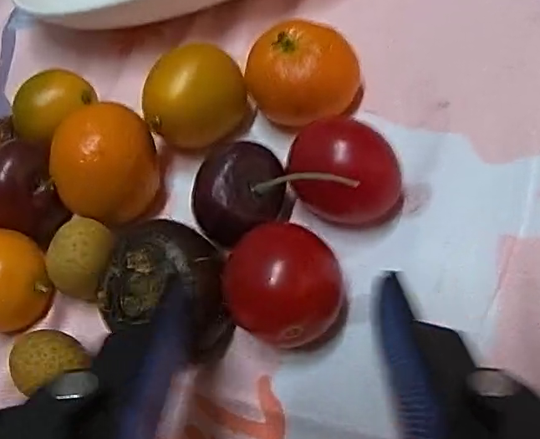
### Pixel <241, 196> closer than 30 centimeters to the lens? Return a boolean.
true

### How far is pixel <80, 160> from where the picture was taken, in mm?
153 millimeters

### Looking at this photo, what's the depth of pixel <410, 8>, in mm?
190 millimeters

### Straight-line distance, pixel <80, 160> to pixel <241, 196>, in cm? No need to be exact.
5 centimeters

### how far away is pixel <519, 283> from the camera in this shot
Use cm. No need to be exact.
12 centimeters

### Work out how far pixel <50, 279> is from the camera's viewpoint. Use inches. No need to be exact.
6 inches

